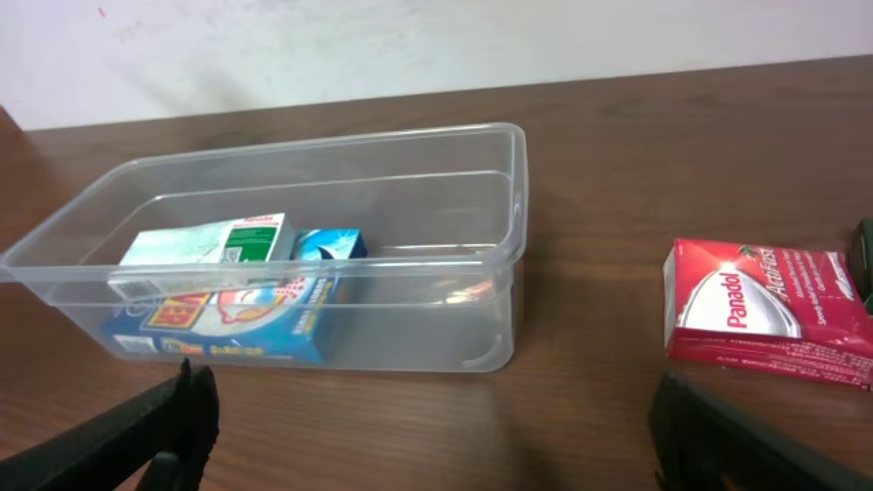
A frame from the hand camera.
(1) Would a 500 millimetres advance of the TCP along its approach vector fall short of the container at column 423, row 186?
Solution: No
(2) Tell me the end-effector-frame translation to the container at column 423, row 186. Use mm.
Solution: 8 to the left, 22 down and 231 forward
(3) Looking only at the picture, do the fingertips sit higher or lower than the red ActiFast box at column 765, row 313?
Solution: Lower
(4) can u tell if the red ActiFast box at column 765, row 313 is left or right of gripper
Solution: right
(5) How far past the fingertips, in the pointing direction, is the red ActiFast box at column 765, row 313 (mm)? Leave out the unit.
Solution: 113
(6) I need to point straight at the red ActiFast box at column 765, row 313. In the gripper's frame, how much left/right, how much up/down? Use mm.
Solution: 165 to the right and 50 down
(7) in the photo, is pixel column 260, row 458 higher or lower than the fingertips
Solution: Lower
